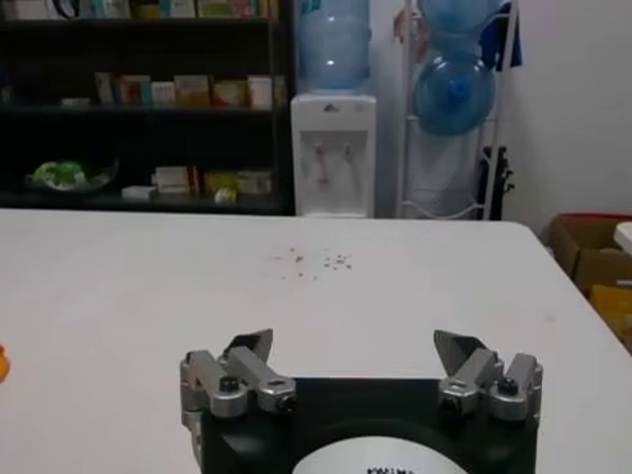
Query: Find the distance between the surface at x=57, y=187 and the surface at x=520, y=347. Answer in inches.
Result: 76.6 inches
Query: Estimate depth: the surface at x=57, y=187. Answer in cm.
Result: 182.6 centimeters
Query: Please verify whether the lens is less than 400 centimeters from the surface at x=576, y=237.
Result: yes
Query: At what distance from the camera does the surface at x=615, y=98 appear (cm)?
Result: 165.7 centimeters
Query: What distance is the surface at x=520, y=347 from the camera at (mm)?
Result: 386 millimeters
